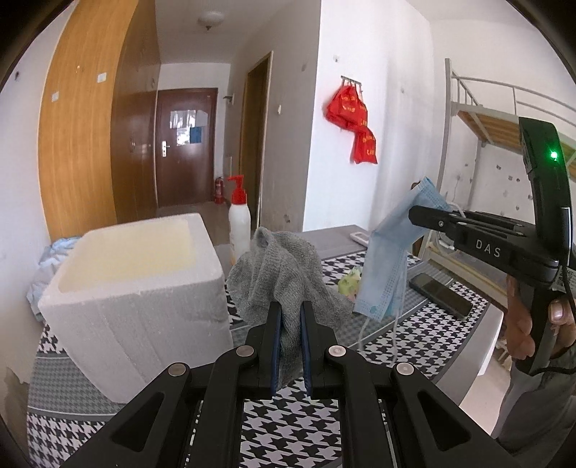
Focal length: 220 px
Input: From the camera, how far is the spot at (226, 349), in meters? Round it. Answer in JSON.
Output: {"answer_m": 0.19}
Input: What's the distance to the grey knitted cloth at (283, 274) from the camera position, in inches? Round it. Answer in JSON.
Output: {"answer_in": 5}
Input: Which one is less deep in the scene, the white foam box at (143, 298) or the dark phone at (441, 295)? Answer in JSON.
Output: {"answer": "white foam box"}
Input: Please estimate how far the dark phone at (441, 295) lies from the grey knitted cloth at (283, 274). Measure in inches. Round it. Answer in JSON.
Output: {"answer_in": 17}
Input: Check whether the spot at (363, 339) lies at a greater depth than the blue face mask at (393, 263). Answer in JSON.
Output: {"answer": true}
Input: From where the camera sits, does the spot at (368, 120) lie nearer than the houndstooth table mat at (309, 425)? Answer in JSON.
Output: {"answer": false}
